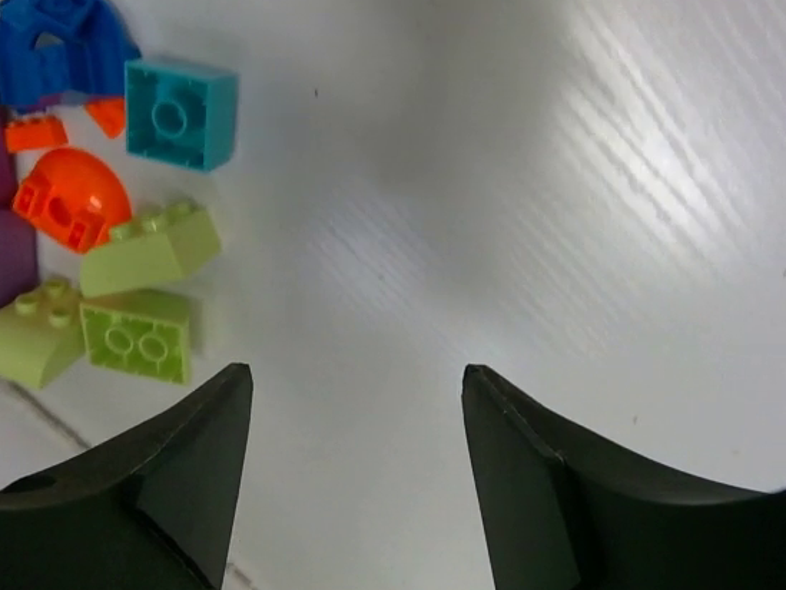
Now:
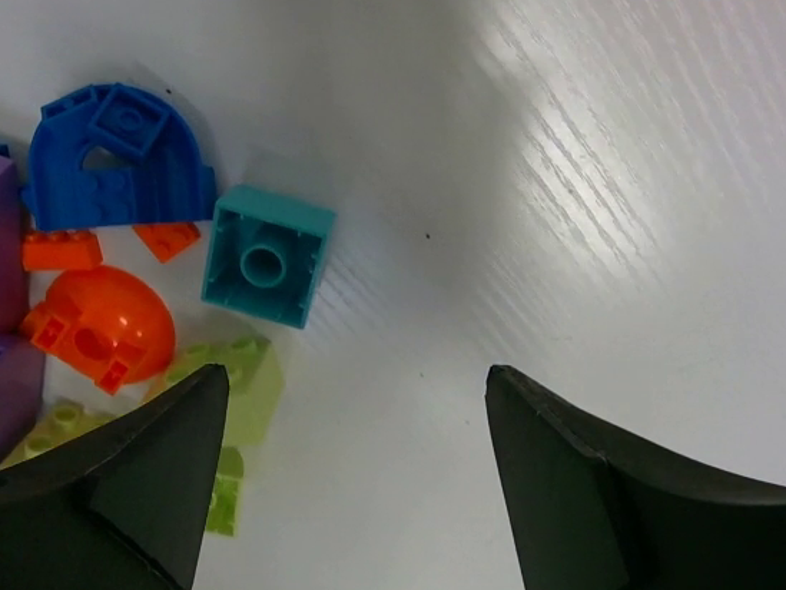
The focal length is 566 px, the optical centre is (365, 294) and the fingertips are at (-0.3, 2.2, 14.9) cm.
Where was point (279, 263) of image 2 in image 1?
[181, 114]
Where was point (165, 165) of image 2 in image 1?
[95, 44]
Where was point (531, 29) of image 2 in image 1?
out of view
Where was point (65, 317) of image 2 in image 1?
[35, 185]
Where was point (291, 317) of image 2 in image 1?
[196, 161]
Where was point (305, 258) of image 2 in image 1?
[200, 107]
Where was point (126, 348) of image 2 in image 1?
[87, 214]
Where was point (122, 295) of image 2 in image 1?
[82, 169]
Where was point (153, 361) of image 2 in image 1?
[111, 226]
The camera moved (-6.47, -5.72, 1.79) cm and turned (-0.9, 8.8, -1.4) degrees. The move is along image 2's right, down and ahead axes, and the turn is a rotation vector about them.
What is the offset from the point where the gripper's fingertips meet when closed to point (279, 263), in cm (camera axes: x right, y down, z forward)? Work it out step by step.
Same point in image 1: (181, 114)
Lens distortion: small
Without the rotation = (181, 114) rotated by (0.9, -8.8, 1.4) degrees = (83, 86)
Shift in x = 83 - 279 = -196 px
Pixels from centre = 83 - 365 = -282 px
Depth = (focal length * move right - pixels from centre * move ahead) / shift = (566 * (-6.47) - (-282) * 1.79) / (-196) = (-3662.02 - (-504.78)) / (-196) = -3157.24 / (-196) = 16.1 cm
Right of the camera = (x - centre x) * depth / focal length = (279 - 365) * 16.1 / 566 = -2.4 cm
Down from the camera = (y - centre y) * depth / focal length = (263 - 294) * 16.1 / 566 = -0.9 cm
Offset = (right, down, depth) - fingertips = (-2.4, -0.9, 16.1) - (-0.3, 2.2, 14.9) = (-2.1, -3.1, 1.2) cm
Between the fingers? no
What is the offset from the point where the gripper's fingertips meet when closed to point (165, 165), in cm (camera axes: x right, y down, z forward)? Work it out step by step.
Same point in image 1: (95, 44)
Lens distortion: small
Without the rotation = (95, 44) rotated by (0.9, -8.8, 1.4) degrees = (-17, 1)
Shift in x = -17 - 165 = -182 px
Pixels from centre = -17 - 365 = -382 px
Depth = (focal length * move right - pixels from centre * move ahead) / shift = (566 * (-6.47) - (-382) * 1.79) / (-182) = (-3662.02 - (-683.78)) / (-182) = -2978.24 / (-182) = 16.4 cm
Right of the camera = (x - centre x) * depth / focal length = (165 - 365) * 16.4 / 566 = -5.8 cm
Down from the camera = (y - centre y) * depth / focal length = (165 - 294) * 16.4 / 566 = -3.7 cm
Offset = (right, down, depth) - fingertips = (-5.8, -3.7, 16.4) - (-0.3, 2.2, 14.9) = (-5.5, -5.9, 1.5) cm
Between the fingers? no
